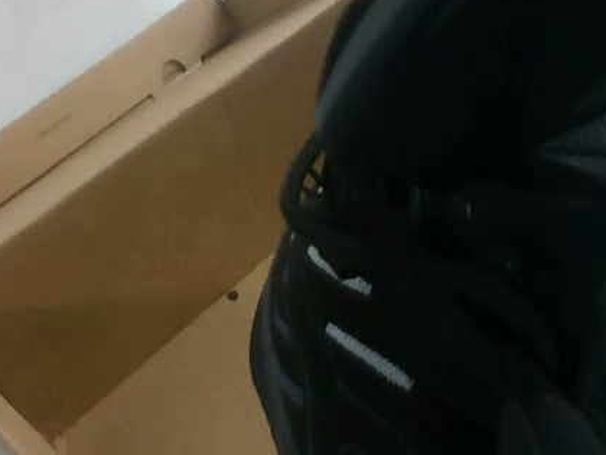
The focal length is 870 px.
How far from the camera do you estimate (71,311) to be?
1.393 feet

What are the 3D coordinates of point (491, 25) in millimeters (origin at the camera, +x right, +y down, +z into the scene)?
(19, -20, 92)

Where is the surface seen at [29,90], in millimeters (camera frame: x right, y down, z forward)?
(-196, -98, 629)

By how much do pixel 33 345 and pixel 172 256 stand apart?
8.8 centimetres

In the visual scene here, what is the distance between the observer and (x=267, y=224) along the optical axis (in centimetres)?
50.5

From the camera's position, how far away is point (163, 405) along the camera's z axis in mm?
454

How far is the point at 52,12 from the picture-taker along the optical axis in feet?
2.019

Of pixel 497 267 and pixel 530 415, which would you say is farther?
pixel 497 267

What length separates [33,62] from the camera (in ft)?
2.040

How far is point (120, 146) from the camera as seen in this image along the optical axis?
17.33 inches

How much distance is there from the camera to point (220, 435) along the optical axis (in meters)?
0.436

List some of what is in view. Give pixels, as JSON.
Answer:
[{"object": "shoe", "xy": [456, 390]}]

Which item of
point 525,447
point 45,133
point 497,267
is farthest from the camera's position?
point 45,133

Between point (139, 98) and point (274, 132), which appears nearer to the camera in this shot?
point (274, 132)

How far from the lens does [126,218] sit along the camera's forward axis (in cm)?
43.2

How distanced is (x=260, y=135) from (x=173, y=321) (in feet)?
0.371

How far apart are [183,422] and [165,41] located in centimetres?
29.3

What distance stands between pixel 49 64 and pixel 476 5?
0.584m
